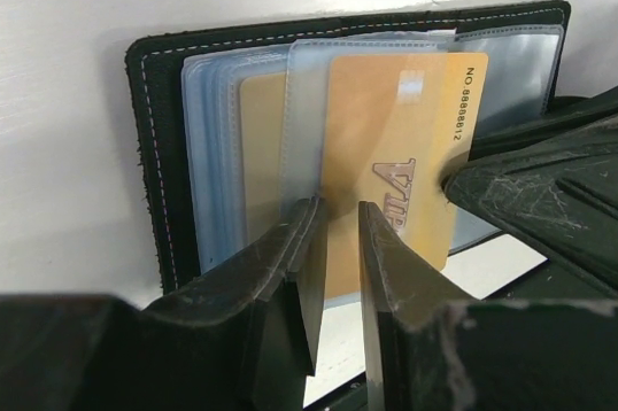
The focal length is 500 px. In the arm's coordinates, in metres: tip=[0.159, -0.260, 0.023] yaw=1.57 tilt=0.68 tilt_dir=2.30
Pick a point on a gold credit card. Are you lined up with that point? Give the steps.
Gold credit card: at (403, 97)
Where the gripper would land if it went straight down: (330, 200)
Error right in the picture ≈ 0.025 m
Error up in the picture ≈ 0.029 m
Picture right, in the arm's axes = (cos(yaw), sin(yaw)) = (cos(1.57), sin(1.57)) = (0.001, 1.000)
Picture up, in the arm's axes = (-sin(yaw), cos(yaw)) = (-1.000, 0.001)
Move = error right × picture right + error up × picture up = 0.025 × (0.001, 1.000) + 0.029 × (-1.000, 0.001) = (-0.029, 0.025) m
New position = tip + move = (0.159, -0.260) + (-0.029, 0.025) = (0.130, -0.235) m
Length of the move = √((-0.029)² + 0.025²) = 0.038 m
Lined up (within 0.02 m)? 0.038 ≥ 0.02, so no
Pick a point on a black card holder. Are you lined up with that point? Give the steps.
Black card holder: at (156, 53)
Where the gripper would land if it went straight down: (330, 200)
Error right in the picture ≈ -0.041 m
Error up in the picture ≈ 0.050 m
Picture right, in the arm's axes = (cos(yaw), sin(yaw)) = (cos(1.57), sin(1.57)) = (0.001, 1.000)
Picture up, in the arm's axes = (-sin(yaw), cos(yaw)) = (-1.000, 0.001)
Move = error right × picture right + error up × picture up = -0.041 × (0.001, 1.000) + 0.050 × (-1.000, 0.001) = (-0.050, -0.041) m
New position = tip + move = (0.159, -0.260) + (-0.050, -0.041) = (0.109, -0.301) m
Length of the move = √((-0.050)² + (-0.041)²) = 0.065 m
Lined up (within 0.02 m)? 0.065 ≥ 0.02, so no
